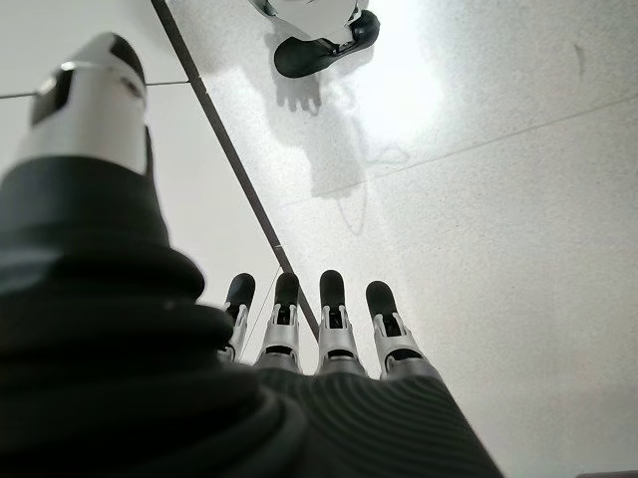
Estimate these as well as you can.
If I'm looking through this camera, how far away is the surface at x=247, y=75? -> The distance from the camera to the surface at x=247, y=75 is 61.3 cm.
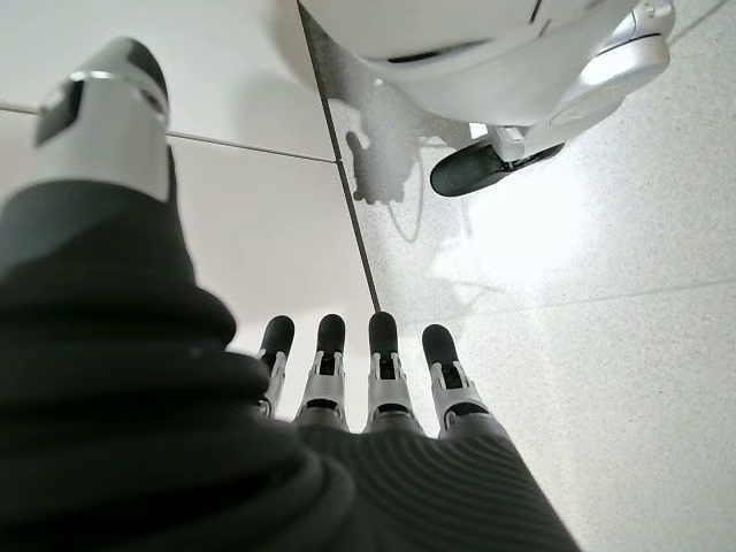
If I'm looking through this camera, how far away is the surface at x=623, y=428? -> The distance from the camera to the surface at x=623, y=428 is 60.0 cm.
